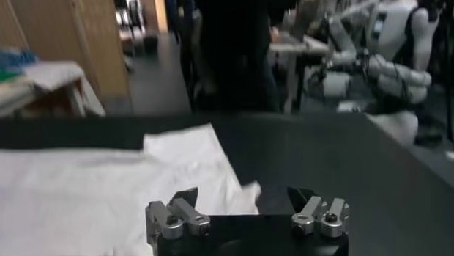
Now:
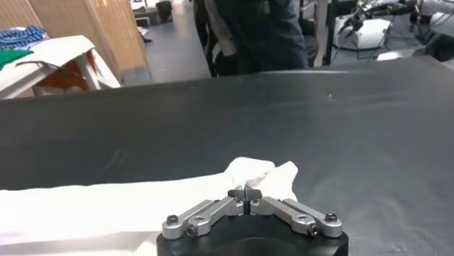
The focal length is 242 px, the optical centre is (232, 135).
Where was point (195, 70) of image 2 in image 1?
[175, 103]
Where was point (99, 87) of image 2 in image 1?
[84, 111]
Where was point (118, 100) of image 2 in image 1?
[112, 127]
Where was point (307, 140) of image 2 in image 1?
[266, 170]
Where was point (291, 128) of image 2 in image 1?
[255, 160]
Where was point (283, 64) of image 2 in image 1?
[256, 106]
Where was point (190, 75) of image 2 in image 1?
[170, 107]
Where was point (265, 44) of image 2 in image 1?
[241, 88]
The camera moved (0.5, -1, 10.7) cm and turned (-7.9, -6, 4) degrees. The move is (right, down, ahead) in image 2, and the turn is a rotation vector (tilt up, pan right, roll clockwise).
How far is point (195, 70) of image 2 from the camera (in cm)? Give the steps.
Match in image 1: (175, 103)
Lens distortion: small
Without the rotation = (175, 103) rotated by (7.9, 6, -4) degrees = (197, 72)
Disparity in x = 197 − 195 = 2 px, too small to triangulate
Depth ≈ 267.1 cm
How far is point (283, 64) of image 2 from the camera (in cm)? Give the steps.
Match in image 1: (256, 106)
Lens distortion: small
Without the rotation = (256, 106) rotated by (7.9, 6, -4) degrees = (280, 68)
Disparity in y = 68 − 64 = 4 px, too small to triangulate
Depth ≈ 103.2 cm
